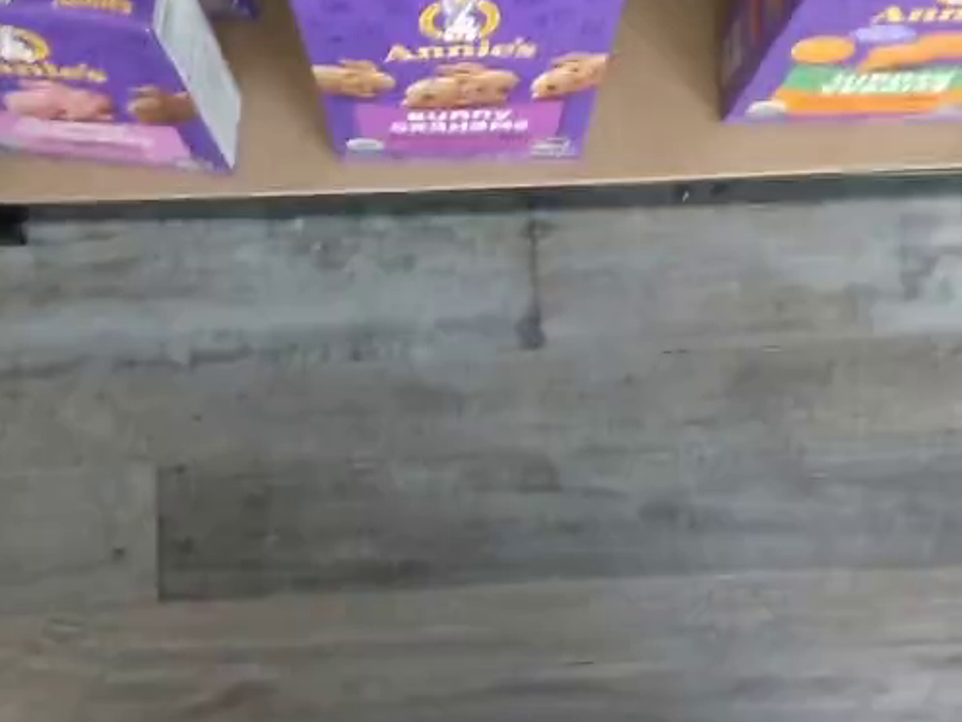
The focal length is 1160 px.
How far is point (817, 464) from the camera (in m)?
0.707
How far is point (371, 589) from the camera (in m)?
0.702
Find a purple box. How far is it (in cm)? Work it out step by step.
Location: (452, 51)
Endpoints: (307, 47), (609, 47)
Apparent size = 609 - 307 = 302 px
True size ~ 13.5 cm
Depth = focal length * true size / apparent size = 1160 * 13.5 / 302 = 51.9 cm
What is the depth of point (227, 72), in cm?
63.0
